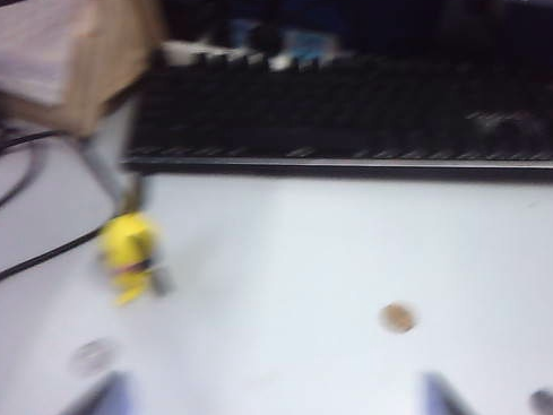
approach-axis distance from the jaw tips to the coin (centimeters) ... 16.9
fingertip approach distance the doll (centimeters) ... 15.4
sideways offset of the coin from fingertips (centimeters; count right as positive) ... +5.3
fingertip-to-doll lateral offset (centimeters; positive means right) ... -9.5
